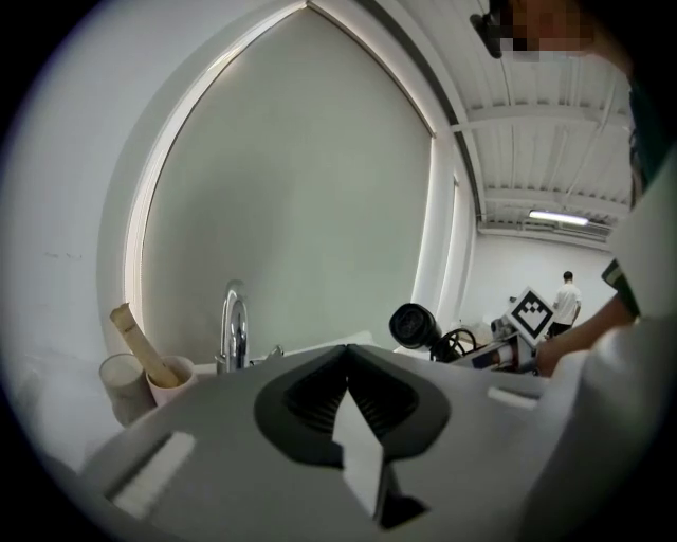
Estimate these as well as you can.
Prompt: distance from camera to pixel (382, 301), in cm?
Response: 89.5 cm

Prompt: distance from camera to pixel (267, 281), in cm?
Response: 45.3 cm

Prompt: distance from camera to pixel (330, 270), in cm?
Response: 61.2 cm

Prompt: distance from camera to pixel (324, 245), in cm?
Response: 57.8 cm

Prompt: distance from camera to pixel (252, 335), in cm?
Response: 43.4 cm

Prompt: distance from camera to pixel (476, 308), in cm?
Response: 287.4 cm

